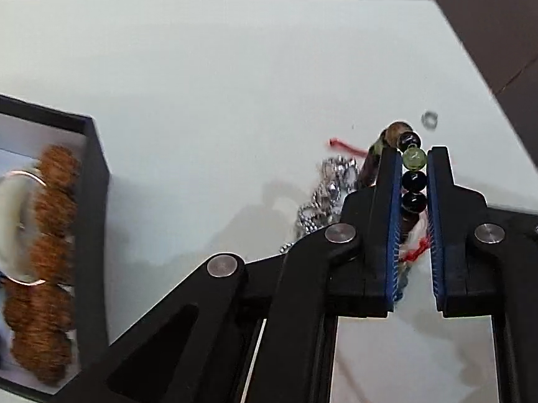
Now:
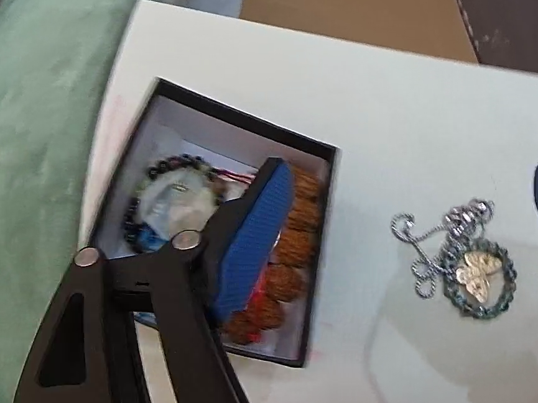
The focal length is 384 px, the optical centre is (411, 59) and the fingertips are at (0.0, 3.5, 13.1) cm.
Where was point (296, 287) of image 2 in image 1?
[68, 313]
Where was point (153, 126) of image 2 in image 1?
out of view
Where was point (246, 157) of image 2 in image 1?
[31, 151]
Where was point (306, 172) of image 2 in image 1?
[60, 156]
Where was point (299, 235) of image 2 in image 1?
[55, 241]
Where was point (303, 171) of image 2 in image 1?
[65, 155]
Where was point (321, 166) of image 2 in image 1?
[80, 144]
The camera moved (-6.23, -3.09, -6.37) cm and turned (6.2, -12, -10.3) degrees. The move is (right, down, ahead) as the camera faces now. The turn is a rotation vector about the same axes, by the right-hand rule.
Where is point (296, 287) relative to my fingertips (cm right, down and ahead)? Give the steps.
Match in image 1: (68, 313)
Lens distortion: too large to triangulate
Depth ~ 14.3 cm
Right of the camera ~ -5.1 cm
Down from the camera ~ 10.1 cm
Offset = (right, down, depth) - fingertips = (-5.1, 10.1, 14.3) - (0.0, 3.5, 13.1) = (-5.1, 6.6, 1.2) cm
Between the fingers? no
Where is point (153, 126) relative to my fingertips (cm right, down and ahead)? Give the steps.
Match in image 1: out of view, so can't triangulate
Depth ~ 16.7 cm
Right of the camera ~ -13.6 cm
Down from the camera ~ 3.5 cm
Offset = (right, down, depth) - fingertips = (-13.6, 3.5, 16.7) - (0.0, 3.5, 13.1) = (-13.6, 0.0, 3.6) cm
Between the fingers? no
